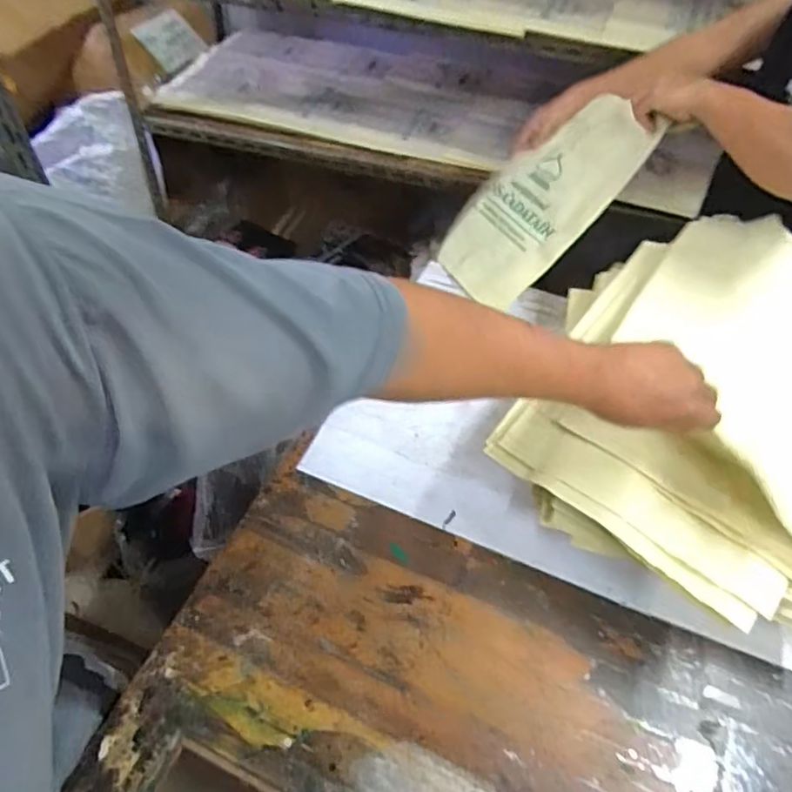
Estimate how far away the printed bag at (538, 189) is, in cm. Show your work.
Endpoints: (630, 103), (458, 285)
Physical span ≈ 41.3 cm
Span in pixels = √((630 − 458)² + (285 − 103)²) = 250 px
Focal length ≈ 580 px
Depth = focal length × physical span ÷ span in pixels = 580 × 41.3 ÷ 250 = 95.8 cm
